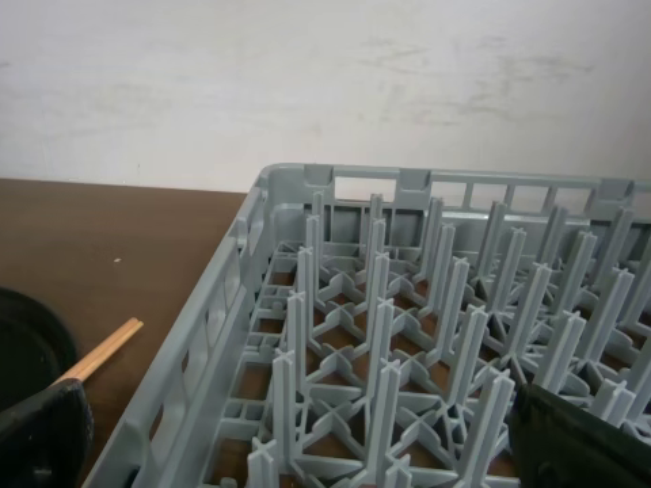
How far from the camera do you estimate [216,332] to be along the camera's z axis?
0.877 feet

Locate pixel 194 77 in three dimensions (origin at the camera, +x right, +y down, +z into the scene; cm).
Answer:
(-17.3, -21.9, 56.8)

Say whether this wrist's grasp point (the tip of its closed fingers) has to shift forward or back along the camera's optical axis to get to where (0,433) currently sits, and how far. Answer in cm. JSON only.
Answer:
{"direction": "back", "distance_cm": 3.0}

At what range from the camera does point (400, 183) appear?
1.344 feet

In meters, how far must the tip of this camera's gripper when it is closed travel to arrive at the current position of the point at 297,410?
0.20

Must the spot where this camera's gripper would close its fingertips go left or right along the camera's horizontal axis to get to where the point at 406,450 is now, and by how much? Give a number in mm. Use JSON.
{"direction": "right", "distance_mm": 55}

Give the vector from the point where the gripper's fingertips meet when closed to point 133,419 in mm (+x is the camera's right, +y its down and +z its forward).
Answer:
(-69, 34, 72)

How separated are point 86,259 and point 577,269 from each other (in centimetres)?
47.6

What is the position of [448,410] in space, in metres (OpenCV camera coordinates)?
(0.080, 0.109, 0.294)

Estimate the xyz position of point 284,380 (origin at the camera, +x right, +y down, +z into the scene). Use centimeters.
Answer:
(-2.2, 7.0, 22.7)

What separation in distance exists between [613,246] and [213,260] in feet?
1.16

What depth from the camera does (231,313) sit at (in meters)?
0.29

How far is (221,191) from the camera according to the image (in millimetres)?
643

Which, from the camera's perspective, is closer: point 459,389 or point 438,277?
point 459,389

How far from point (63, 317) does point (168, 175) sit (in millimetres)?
308

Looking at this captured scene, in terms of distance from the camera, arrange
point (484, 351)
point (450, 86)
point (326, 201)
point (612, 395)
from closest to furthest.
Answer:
1. point (612, 395)
2. point (484, 351)
3. point (326, 201)
4. point (450, 86)

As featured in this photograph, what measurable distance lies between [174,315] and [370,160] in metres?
0.34

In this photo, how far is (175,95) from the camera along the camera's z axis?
582 mm

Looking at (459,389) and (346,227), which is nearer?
(459,389)

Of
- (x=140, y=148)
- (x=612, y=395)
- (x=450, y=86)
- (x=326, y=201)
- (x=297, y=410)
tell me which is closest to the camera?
(x=612, y=395)

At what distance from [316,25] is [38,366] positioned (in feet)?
1.51

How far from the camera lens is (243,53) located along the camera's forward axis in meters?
0.55

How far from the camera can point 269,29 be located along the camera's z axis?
0.53m

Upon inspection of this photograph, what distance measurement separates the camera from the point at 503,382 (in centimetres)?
21.7

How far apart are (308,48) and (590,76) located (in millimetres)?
332

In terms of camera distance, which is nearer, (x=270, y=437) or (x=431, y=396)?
(x=270, y=437)

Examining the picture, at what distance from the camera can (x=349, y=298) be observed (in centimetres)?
39.9
